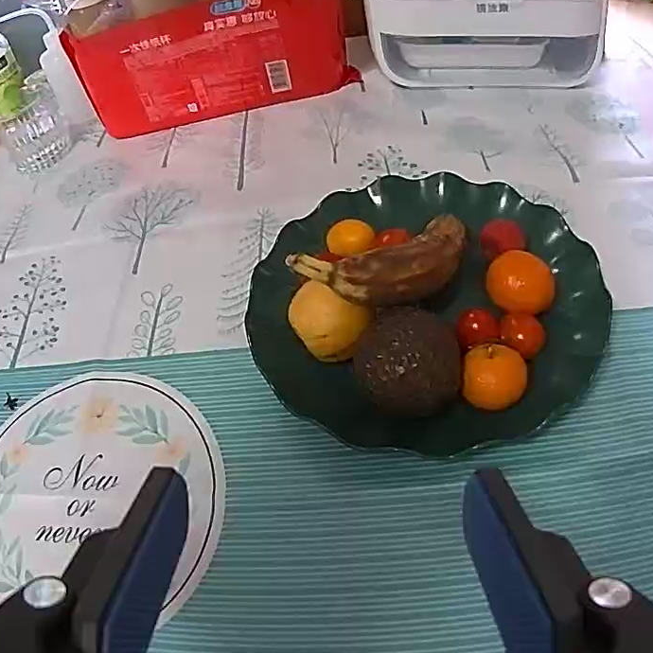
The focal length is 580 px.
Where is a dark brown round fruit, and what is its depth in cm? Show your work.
Pixel: (409, 353)
Edges: (352, 362), (460, 362)
Apparent size = 460 − 352 = 108 px
Real size ≈ 5.9 cm
Distance from the camera = focal length × real size / apparent size = 580 × 5.9 / 108 = 31.7 cm
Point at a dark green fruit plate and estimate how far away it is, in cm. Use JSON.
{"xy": [320, 392], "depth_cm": 34.4}
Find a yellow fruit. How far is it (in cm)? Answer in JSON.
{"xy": [320, 314], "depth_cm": 34.3}
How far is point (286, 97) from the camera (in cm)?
59.9
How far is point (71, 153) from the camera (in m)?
0.62
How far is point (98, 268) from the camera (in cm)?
47.9
